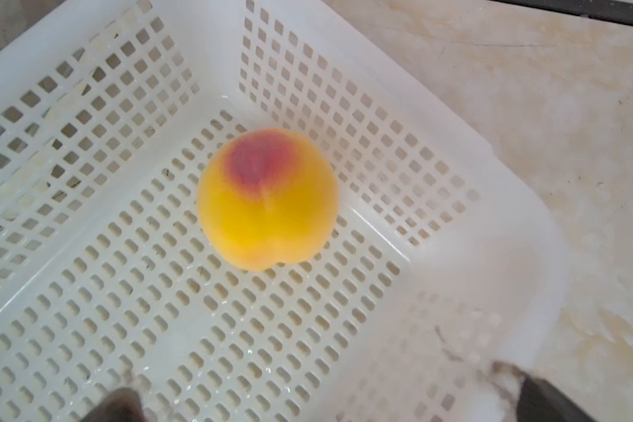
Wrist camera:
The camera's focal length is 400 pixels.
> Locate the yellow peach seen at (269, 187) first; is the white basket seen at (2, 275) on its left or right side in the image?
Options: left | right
left
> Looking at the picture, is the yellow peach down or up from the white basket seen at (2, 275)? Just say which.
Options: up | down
up
